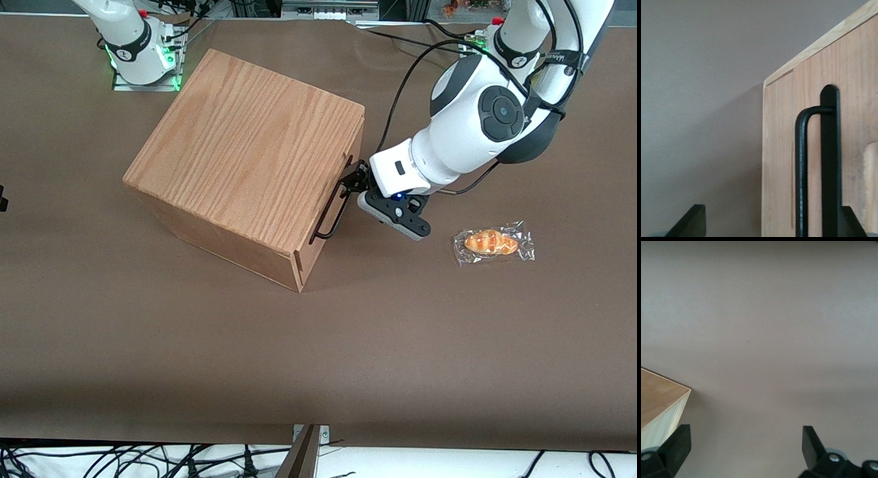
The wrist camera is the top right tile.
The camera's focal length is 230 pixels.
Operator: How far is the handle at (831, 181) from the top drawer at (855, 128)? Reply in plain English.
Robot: Roughly 5.0 cm in a straight line.
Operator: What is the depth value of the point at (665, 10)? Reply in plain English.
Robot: About 39.7 cm from the camera.
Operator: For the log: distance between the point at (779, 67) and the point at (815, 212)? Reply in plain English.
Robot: It comes to 30.9 cm.
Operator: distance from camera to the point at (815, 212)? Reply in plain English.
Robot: It's roughly 19.5 cm from the lens.
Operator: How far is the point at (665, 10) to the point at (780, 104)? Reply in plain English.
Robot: Roughly 25.2 cm in a straight line.
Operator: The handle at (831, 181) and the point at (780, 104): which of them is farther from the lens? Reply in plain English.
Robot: That would be the point at (780, 104).
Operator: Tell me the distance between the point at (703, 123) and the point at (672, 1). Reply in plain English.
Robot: Roughly 21.0 cm in a straight line.
